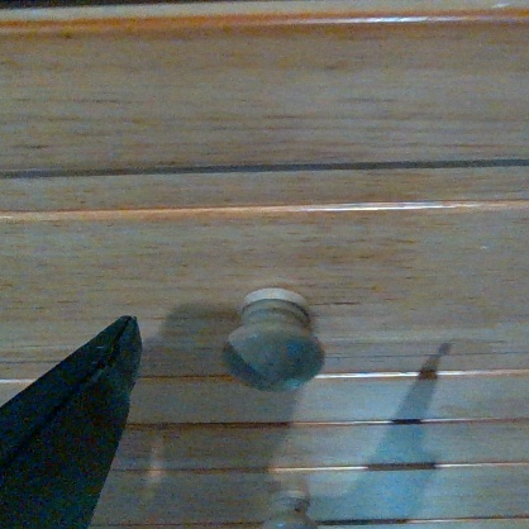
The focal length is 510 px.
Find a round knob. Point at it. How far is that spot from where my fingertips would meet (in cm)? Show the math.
Where the fingertips would meet: pixel (338, 338), depth ≈ 10.2 cm
Round knob: pixel (273, 342), depth ≈ 11.7 cm
Ahead = object depth - fingertip depth = 11.7 - 10.2 = 1.5 cm
Right of the fingertips ≈ -1.4 cm
Down from the fingertips ≈ 0.4 cm
Straight-line distance = √(ahead² + right² + down²) = √(1.5² + (-1.4)² + 0.4²) = 2.1 cm
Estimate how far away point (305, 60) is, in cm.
8.3
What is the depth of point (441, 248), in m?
0.12
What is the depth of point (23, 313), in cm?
13.1
